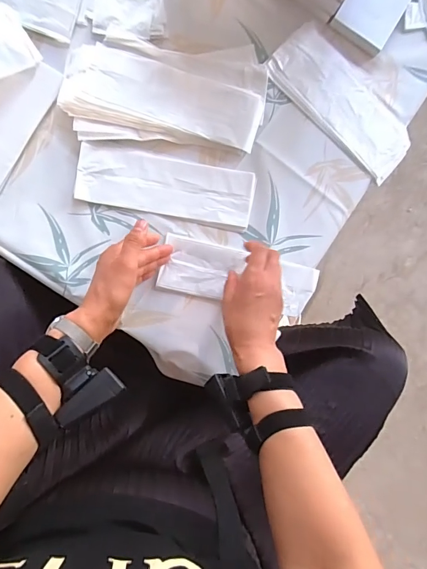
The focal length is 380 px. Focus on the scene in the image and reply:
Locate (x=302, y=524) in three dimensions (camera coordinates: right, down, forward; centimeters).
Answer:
(8.1, 21.7, 34.7)

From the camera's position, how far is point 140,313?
1.847 ft

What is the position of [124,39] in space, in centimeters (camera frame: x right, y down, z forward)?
(-12.7, -35.0, 55.1)

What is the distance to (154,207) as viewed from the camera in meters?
0.564

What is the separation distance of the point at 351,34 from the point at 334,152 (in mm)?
179

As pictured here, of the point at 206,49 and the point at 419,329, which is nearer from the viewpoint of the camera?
the point at 206,49

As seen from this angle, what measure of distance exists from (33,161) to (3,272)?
16.3 cm

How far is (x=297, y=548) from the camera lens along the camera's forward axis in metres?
0.338

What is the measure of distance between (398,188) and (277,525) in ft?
3.415

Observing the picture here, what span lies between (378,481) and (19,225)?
45.86 inches

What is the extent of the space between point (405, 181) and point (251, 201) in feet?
2.554

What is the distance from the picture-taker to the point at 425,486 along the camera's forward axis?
1.161 metres

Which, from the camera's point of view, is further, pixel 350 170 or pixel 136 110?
pixel 350 170

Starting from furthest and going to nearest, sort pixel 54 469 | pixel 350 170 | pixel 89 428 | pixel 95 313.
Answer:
pixel 350 170 → pixel 89 428 → pixel 54 469 → pixel 95 313

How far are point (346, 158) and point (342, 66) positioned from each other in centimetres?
13.9

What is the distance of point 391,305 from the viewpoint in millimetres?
1141

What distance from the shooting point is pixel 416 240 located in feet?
3.804

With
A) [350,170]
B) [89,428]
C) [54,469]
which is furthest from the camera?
[350,170]

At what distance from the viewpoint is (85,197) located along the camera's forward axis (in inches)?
21.66

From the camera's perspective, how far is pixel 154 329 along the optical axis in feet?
1.860

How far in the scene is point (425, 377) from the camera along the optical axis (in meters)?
1.165

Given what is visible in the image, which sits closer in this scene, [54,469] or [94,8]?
[54,469]

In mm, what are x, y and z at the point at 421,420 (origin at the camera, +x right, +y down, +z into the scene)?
(626, 408, 1159)
